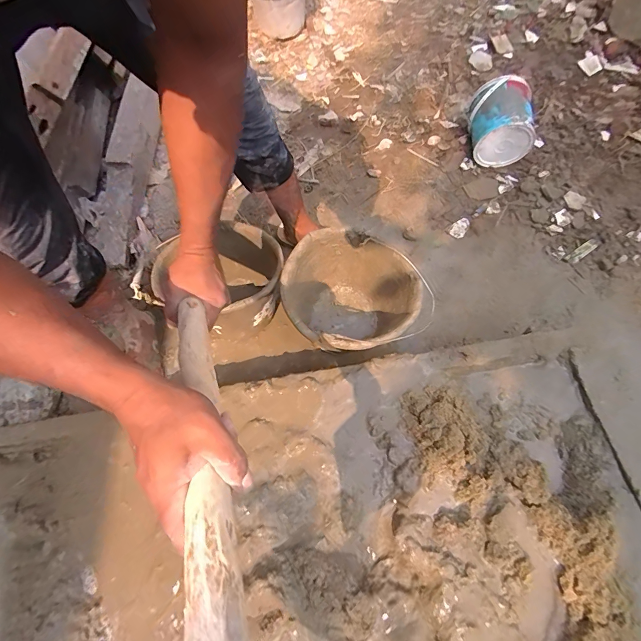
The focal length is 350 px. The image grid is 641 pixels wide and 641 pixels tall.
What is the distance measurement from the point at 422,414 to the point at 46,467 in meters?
0.833

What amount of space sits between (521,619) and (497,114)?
1193 millimetres

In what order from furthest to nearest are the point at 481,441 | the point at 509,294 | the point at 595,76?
1. the point at 595,76
2. the point at 509,294
3. the point at 481,441

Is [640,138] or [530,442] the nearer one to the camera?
[530,442]

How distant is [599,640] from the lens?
1.788 ft

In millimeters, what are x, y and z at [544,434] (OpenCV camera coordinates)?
(485, 247, 764)

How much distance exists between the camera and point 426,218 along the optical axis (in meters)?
1.100

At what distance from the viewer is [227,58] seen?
0.357 metres

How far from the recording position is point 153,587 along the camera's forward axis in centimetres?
61.7

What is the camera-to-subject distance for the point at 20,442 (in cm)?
77.6

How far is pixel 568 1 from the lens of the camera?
142.0 centimetres

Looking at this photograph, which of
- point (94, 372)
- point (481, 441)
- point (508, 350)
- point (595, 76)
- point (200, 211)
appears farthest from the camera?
point (595, 76)

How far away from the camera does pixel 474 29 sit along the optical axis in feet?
4.603

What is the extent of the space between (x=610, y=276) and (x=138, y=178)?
4.753 feet

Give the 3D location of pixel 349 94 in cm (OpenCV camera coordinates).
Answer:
(11.0, -84.8, 132.4)

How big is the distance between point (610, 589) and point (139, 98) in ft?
5.532

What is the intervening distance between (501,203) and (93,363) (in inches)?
46.46

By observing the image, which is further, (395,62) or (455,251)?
(395,62)

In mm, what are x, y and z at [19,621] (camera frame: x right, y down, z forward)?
(-530, 529, 623)

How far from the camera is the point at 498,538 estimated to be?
0.601 m

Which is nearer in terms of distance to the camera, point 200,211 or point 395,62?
point 200,211

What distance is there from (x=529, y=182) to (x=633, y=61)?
0.736 metres

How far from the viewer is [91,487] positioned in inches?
27.28
